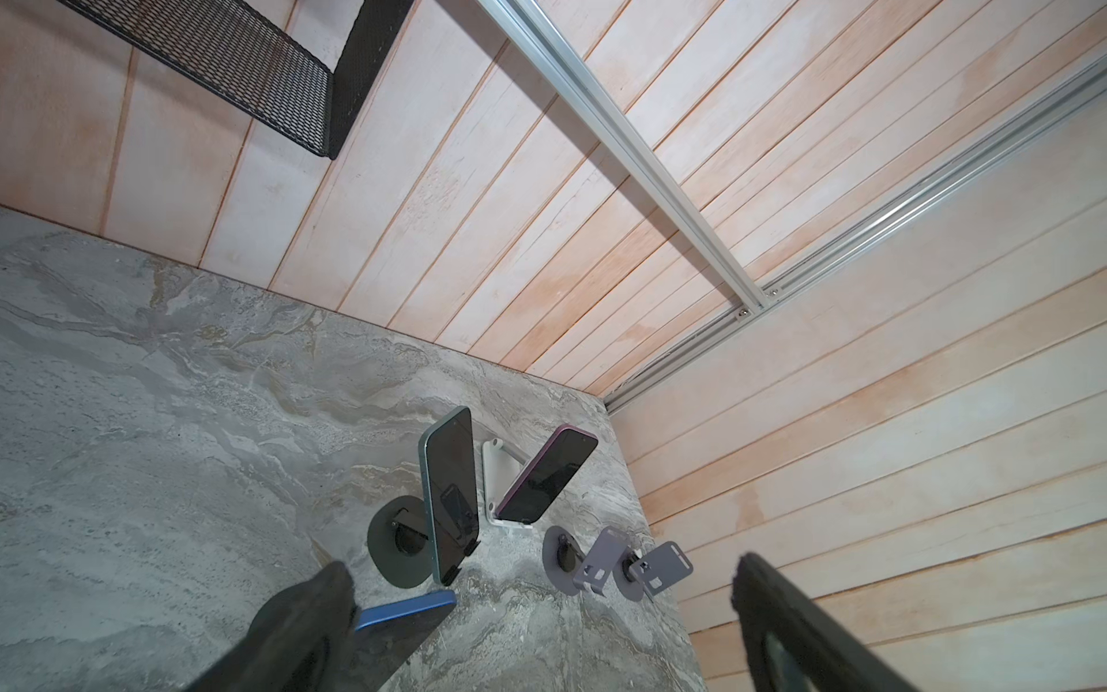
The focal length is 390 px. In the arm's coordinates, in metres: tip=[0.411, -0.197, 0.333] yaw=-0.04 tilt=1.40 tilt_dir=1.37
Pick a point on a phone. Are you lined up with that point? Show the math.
Phone: pixel (559, 459)
Going straight down, the gripper lands: below the image
Gap right in the image ~ 0.218 m
Gap up in the image ~ 0.250 m
Image right, in the arm's axes = (cos(yaw), sin(yaw)) = (cos(-0.04), sin(-0.04)) = (0.999, -0.040)
Image up, in the arm's axes = (-sin(yaw), cos(yaw)) = (0.040, 0.999)
Move = gap right * image right + gap up * image up = 0.218 * (0.999, -0.040) + 0.250 * (0.040, 0.999) = (0.228, 0.241) m
Target = tip + move = (0.411, -0.197) + (0.228, 0.241) = (0.639, 0.044) m
Distance to move = sqrt(0.228**2 + 0.241**2) = 0.332 m
Lined up (within 0.02 m)? 0.332 >= 0.02, so no
